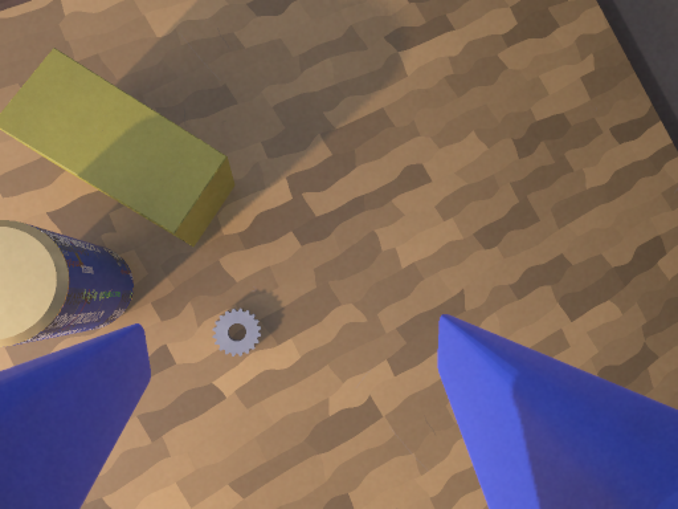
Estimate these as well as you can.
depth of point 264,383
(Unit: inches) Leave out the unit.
13.8
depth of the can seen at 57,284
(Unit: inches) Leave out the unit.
8.7
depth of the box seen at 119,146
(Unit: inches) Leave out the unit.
10.8
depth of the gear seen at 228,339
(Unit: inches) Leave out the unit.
13.3
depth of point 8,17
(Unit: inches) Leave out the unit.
13.5
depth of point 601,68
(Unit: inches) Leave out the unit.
17.2
